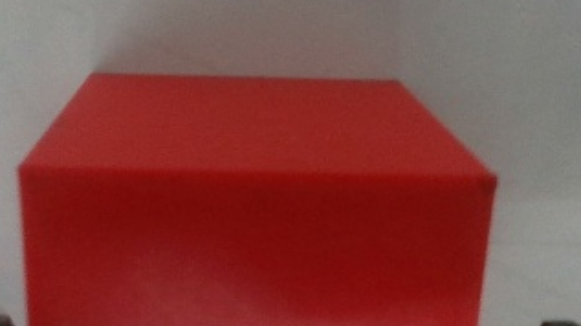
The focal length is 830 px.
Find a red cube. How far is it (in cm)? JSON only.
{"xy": [255, 211], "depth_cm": 9.0}
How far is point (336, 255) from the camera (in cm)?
9.2
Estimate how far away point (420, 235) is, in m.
0.093
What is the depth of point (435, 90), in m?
0.136
